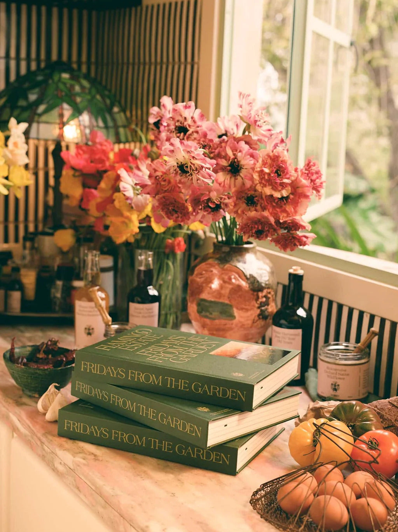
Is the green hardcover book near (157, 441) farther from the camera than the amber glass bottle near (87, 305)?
no
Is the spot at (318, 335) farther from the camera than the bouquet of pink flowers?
yes
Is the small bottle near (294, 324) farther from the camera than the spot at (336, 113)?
no
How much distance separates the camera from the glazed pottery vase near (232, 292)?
approx. 1.75 meters
